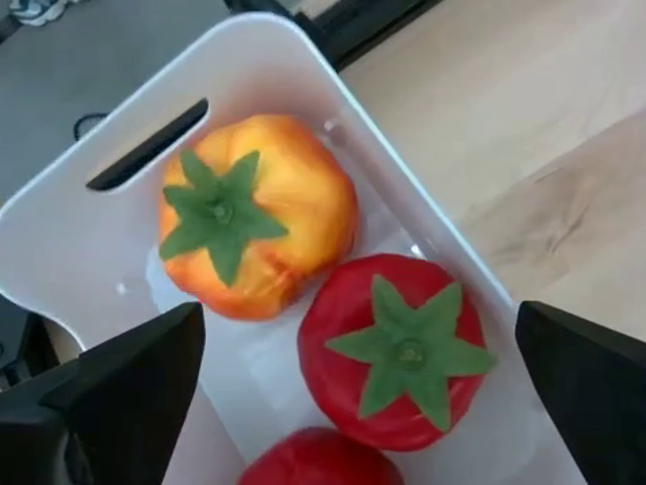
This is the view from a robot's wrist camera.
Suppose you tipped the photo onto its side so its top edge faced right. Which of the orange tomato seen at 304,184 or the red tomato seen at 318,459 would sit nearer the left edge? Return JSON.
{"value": "the red tomato"}
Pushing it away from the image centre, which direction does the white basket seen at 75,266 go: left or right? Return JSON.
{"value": "left"}
